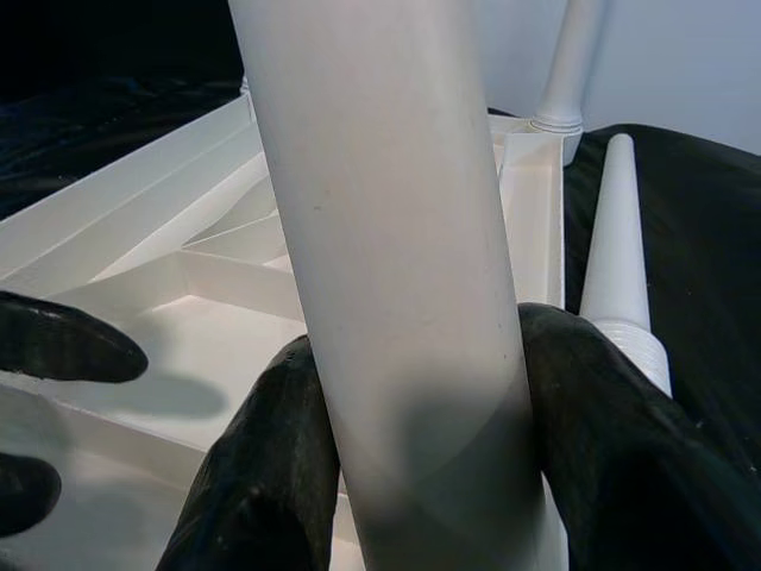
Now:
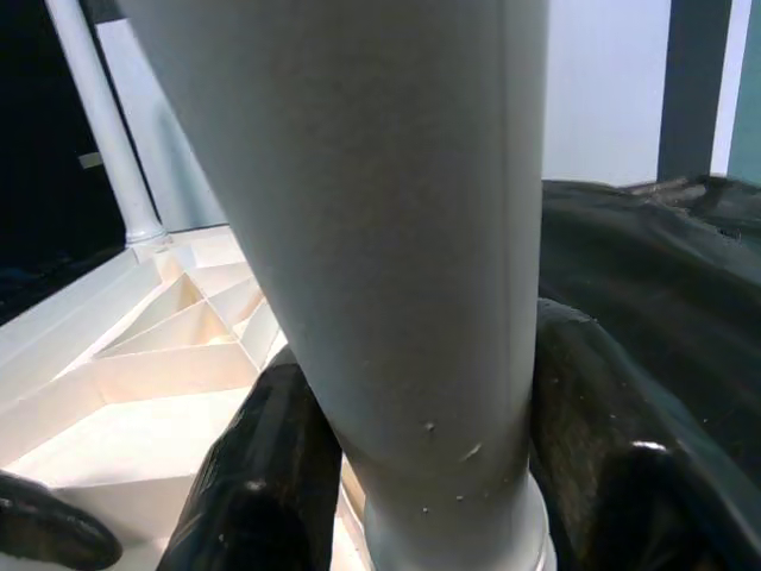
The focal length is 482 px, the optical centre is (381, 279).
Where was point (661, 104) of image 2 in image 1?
out of view
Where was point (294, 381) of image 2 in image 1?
on the gripper
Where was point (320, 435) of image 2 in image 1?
on the gripper
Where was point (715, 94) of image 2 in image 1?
out of view
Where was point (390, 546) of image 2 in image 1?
out of view
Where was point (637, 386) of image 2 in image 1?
on the gripper
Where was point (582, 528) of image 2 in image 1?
on the gripper
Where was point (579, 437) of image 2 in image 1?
on the gripper
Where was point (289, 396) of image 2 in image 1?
on the gripper
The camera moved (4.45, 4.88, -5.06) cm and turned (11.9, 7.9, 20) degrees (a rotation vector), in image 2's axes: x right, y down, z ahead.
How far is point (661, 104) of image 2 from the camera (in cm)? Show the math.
In image 1: out of view, so can't triangulate
Depth ≈ 58.2 cm
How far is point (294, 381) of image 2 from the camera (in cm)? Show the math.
In image 1: it moves with the camera, so can't triangulate
Depth ≈ 6.8 cm
